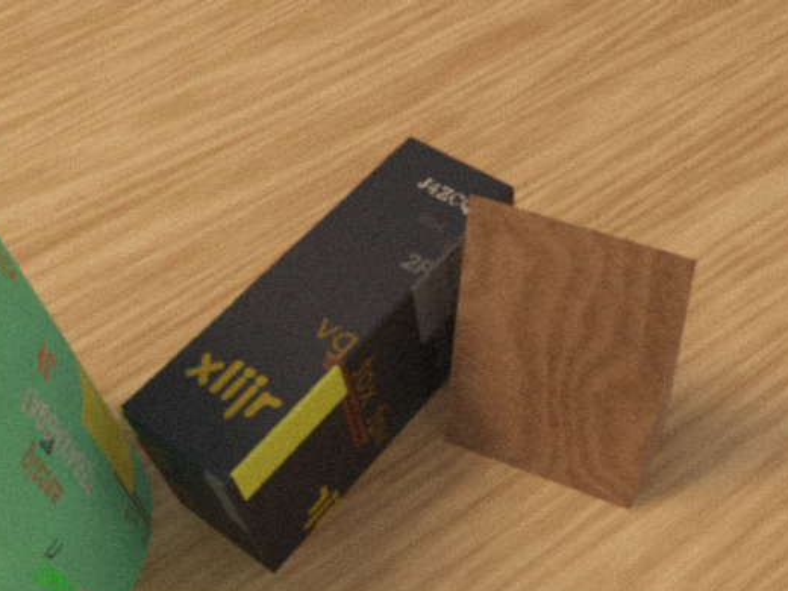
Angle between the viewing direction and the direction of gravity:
39°
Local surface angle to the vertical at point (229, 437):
90°
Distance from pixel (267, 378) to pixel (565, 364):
6.9 centimeters
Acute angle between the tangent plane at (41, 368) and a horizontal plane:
89°
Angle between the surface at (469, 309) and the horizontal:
68°
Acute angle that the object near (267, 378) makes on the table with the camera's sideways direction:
50°
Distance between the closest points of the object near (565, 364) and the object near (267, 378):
0.5 centimeters
